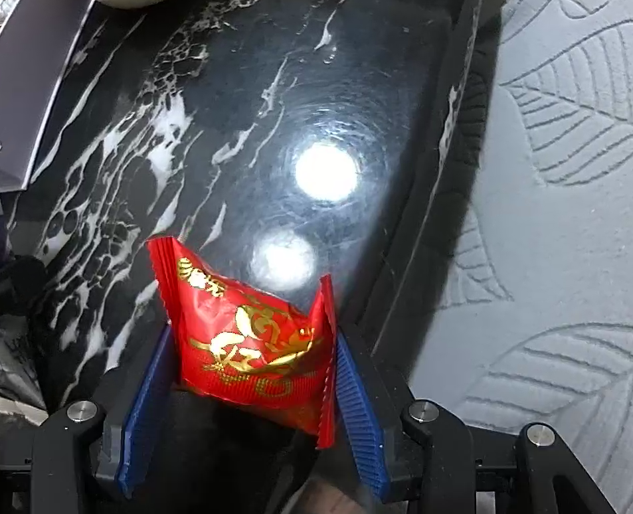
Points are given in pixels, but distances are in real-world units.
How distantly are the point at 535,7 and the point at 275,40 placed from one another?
18.5 centimetres

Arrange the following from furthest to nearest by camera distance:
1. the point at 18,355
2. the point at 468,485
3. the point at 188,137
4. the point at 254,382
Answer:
the point at 188,137, the point at 18,355, the point at 254,382, the point at 468,485

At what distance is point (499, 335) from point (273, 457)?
115 mm

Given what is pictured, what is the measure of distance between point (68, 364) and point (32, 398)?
23mm

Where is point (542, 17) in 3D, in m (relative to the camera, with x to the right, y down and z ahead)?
(0.154, -0.147, 0.202)

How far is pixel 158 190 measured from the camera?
166 millimetres

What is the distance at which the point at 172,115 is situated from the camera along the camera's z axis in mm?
175

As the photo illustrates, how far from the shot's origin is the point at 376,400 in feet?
0.274

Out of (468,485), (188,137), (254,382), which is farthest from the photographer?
(188,137)

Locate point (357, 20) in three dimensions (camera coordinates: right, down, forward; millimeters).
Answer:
(24, -114, 176)

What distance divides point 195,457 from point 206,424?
1.5cm

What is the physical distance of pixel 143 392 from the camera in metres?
0.080

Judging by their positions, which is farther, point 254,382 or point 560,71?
point 560,71

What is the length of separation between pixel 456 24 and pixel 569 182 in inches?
3.68

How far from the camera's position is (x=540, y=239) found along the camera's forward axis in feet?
0.570

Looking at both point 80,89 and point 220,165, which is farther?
point 80,89

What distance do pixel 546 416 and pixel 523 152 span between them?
5.47 inches

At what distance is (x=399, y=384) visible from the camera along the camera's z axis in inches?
3.55

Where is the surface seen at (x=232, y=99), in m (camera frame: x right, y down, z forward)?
(-0.037, -0.071, 0.173)

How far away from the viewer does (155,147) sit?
0.171 m

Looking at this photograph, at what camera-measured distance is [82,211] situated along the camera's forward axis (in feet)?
0.553

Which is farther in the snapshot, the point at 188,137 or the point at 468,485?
the point at 188,137

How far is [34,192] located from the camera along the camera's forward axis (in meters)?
0.176
